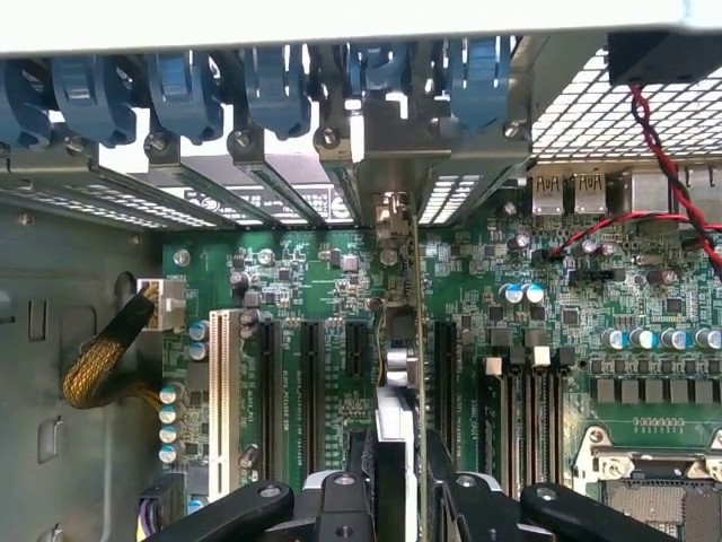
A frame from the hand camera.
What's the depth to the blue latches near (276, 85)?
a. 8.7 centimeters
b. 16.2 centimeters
a
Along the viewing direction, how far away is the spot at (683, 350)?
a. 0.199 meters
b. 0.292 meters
a
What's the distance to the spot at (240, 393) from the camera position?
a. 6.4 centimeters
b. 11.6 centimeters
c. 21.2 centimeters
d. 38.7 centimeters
c
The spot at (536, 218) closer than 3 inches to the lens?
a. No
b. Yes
a
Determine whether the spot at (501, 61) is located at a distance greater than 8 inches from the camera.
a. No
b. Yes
a
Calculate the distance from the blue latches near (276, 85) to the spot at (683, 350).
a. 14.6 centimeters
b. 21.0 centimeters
b
